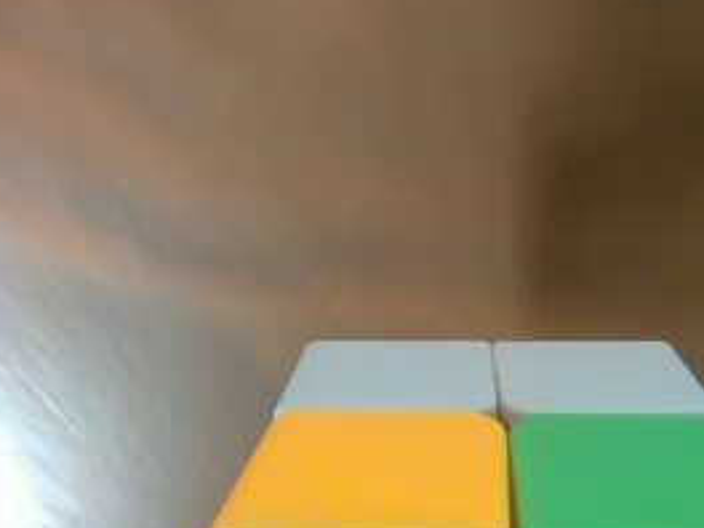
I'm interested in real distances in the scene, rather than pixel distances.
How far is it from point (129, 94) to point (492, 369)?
0.113 metres

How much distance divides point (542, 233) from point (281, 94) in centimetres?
6.3

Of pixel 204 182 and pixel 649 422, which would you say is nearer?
pixel 649 422

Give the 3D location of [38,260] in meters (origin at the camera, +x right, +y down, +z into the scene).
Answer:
(-0.063, 0.000, 0.191)

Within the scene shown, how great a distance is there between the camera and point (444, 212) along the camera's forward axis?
0.622 feet

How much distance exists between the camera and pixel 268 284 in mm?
191

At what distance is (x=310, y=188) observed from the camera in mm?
189

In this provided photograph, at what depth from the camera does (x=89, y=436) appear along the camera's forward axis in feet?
0.641

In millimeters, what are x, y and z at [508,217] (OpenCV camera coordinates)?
(35, -10, 190)

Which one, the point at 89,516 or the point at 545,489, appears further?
the point at 89,516

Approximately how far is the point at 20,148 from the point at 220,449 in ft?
0.243

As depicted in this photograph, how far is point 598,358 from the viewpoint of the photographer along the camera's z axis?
104mm

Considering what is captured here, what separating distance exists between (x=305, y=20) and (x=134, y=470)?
0.337 feet

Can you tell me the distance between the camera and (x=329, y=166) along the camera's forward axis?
0.188 metres

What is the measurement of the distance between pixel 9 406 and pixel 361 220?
0.083 metres

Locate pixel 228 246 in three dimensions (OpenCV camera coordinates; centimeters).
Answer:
(-2.5, -0.3, 19.1)

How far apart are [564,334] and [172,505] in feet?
0.312

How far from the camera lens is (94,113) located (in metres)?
0.187

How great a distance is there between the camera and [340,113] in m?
0.187

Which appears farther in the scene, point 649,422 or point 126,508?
point 126,508

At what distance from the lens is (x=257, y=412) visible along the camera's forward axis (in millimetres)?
195
